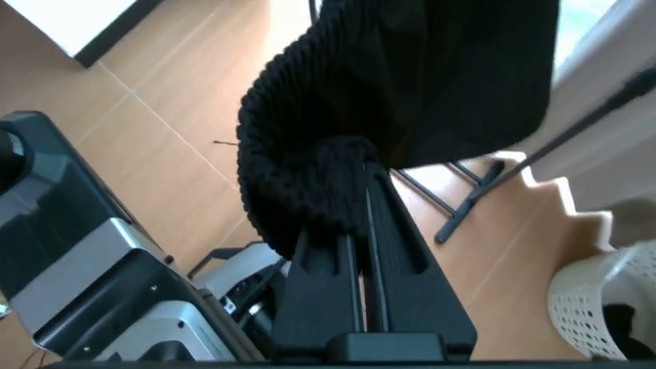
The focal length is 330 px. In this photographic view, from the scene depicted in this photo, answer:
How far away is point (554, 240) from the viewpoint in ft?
3.62

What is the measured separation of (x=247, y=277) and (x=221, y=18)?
121.2cm

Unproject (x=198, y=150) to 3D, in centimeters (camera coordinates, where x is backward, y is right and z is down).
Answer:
(-134.8, -52.2, -14.1)

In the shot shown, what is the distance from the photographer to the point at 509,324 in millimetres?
1087

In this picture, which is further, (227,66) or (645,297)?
(227,66)

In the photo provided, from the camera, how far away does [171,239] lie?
1.27 meters

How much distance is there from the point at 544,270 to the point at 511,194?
0.887ft

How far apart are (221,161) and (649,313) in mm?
1547

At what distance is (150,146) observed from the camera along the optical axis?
1367 millimetres

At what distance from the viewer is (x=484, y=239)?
114.9 cm

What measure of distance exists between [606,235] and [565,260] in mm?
158

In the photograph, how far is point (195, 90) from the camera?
1.42 m

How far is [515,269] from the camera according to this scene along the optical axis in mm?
1113

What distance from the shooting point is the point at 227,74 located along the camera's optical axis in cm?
143.3

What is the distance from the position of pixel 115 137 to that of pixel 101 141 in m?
0.06

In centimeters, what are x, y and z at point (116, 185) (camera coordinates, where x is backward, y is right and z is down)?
(-133.6, -85.4, 0.1)

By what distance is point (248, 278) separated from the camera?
920 millimetres

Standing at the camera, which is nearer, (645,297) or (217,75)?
(645,297)

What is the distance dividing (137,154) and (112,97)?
314 millimetres

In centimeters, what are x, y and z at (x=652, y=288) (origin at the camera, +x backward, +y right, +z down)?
(-100.5, 100.4, 32.0)
